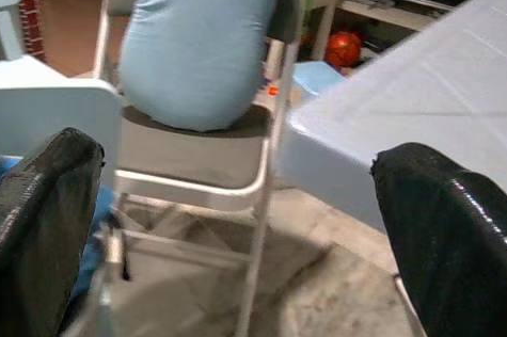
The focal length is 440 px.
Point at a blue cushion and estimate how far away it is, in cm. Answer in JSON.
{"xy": [202, 0], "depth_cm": 85.6}
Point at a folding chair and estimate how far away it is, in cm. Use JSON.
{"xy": [208, 151], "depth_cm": 84.9}
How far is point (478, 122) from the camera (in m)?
0.330
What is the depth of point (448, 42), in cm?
48.8
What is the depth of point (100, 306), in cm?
37.0
